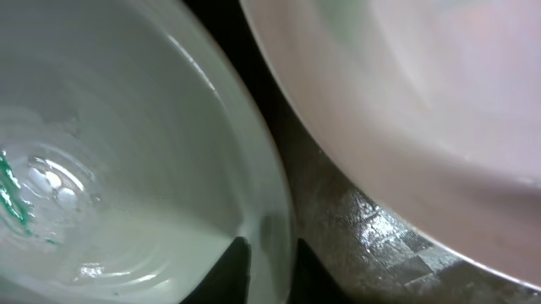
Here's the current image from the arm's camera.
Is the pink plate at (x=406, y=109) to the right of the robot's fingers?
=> Yes.
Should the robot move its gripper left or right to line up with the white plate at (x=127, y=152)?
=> left
